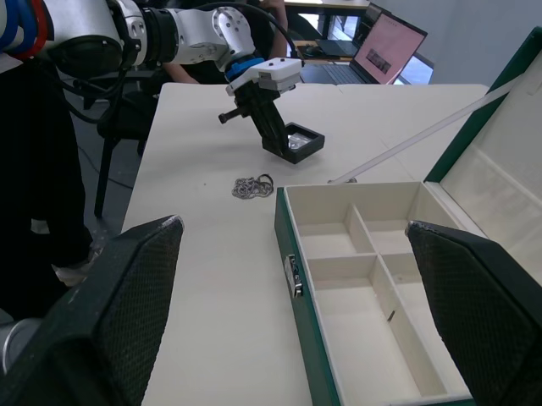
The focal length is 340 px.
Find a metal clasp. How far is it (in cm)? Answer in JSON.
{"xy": [290, 266], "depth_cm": 26.6}
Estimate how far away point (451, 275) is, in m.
0.080
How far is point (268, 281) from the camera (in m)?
0.322
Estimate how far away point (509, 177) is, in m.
0.303
